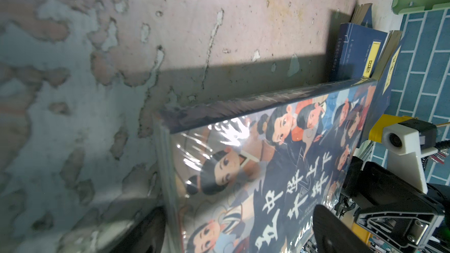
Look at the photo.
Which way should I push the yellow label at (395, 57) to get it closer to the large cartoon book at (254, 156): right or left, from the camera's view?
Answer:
left
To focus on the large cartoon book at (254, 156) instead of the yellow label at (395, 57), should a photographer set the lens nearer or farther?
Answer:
nearer
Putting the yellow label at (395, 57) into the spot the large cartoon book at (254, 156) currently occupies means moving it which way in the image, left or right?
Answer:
left
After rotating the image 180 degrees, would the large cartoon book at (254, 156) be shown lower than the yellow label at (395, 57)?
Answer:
no
